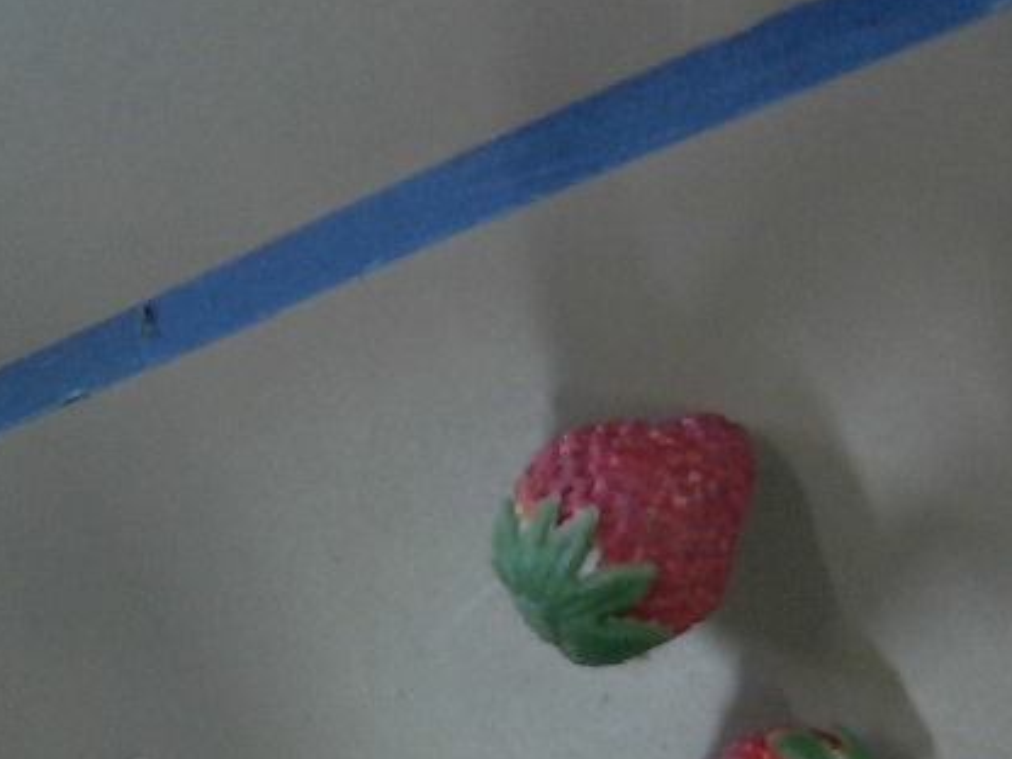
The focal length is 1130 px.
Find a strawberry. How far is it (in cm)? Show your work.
Position in the image: (619, 524)
Edges: (495, 538), (735, 538)
Apparent size = 735 - 495 = 240 px
Physical size ~ 3.4 cm
Depth = focal length * physical size / apparent size = 1130 * 3.4 / 240 = 16.0 cm
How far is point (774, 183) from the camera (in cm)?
14.9
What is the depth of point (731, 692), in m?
0.18
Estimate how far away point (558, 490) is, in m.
0.15
